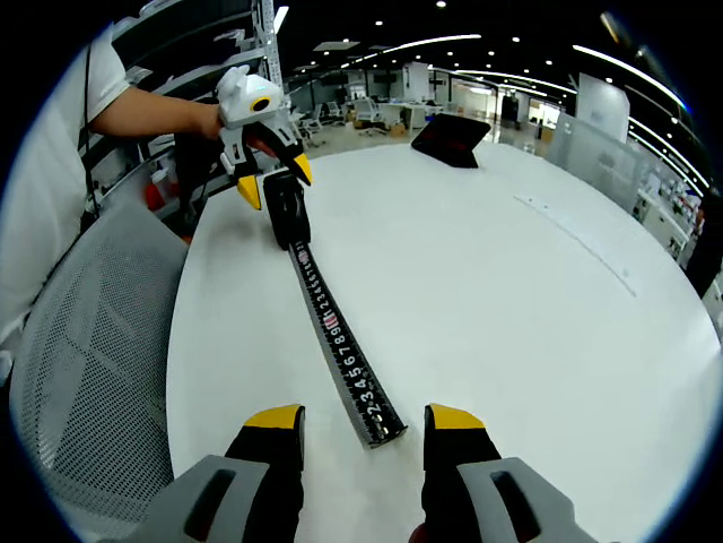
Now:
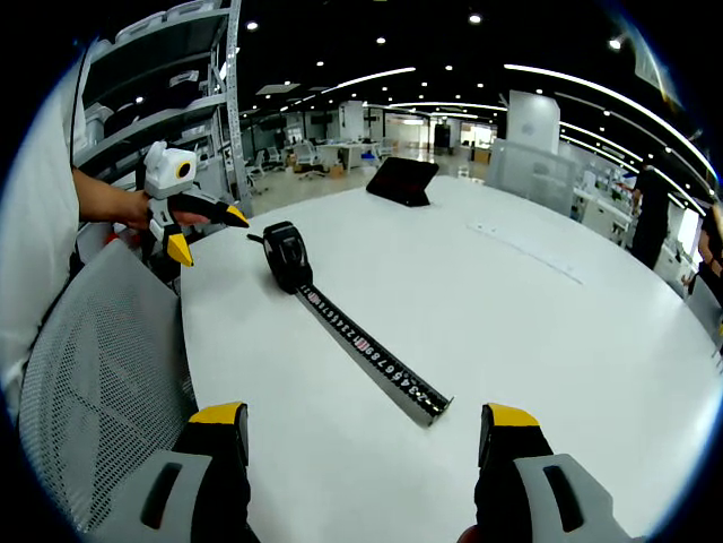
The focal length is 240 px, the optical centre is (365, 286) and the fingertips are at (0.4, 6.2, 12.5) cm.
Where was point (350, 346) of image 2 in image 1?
[318, 321]
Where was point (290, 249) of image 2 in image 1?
[282, 200]
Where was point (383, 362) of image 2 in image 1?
[345, 350]
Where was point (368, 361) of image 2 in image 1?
[329, 344]
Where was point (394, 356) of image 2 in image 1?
[358, 346]
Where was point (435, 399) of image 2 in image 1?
[389, 417]
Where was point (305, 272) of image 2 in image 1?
[301, 226]
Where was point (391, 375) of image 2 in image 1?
[348, 368]
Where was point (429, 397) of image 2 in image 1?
[383, 412]
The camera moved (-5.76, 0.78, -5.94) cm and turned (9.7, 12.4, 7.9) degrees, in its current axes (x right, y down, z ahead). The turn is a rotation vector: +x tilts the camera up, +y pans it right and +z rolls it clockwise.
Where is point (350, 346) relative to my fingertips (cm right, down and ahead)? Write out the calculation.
In image 1: (318, 321)
Lens distortion: small
With the camera's turn undone = (318, 321) rotated by (-9.7, -12.4, -7.9) degrees = (266, 379)
Disparity in x = 266 − 350 = -84 px
Pixels from centre = 266 − 365 = -99 px
Depth = (focal length × move right − pixels from centre × move ahead) ÷ disparity = (240 × (-5.76) − (-99) × (-5.94)) ÷ (-84) = (-1382.4 − 588.06) ÷ (-84) = -1970.46 ÷ (-84) = 23.5 cm
Right of the camera = (x − centre x) × depth ÷ focal length = (350 − 365) × 23.5 ÷ 240 = -1.5 cm
Down from the camera = (y − centre y) × depth ÷ focal length = (346 − 286) × 23.5 ÷ 240 = 5.9 cm
From the fingertips = (right, down, depth) − fingertips = (-1.5, 5.9, 23.5) − (0.4, 6.2, 12.5) = (-1.9, -0.3, 11.0) cm
Is that point where the fingertips would close? no
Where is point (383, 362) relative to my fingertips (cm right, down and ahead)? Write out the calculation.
In image 1: (345, 350)
Lens distortion: small
With the camera's turn undone = (345, 350) rotated by (-9.7, -12.4, -7.9) degrees = (301, 406)
Disparity in x = 301 − 383 = -82 px
Pixels from centre = 301 − 365 = -64 px
Depth = (focal length × move right − pixels from centre × move ahead) ÷ disparity = (240 × (-5.76) − (-64) × (-5.94)) ÷ (-82) = (-1382.4 − 380.16) ÷ (-82) = -1762.56 ÷ (-82) = 21.5 cm
Right of the camera ≈ 1.7 cm
Down from the camera ≈ 7.0 cm
From the fingertips = (right, down, depth) − fingertips = (1.7, 7.0, 21.5) − (0.4, 6.2, 12.5) = (1.3, 0.8, 9.0) cm
Is that point where the fingertips would close? no
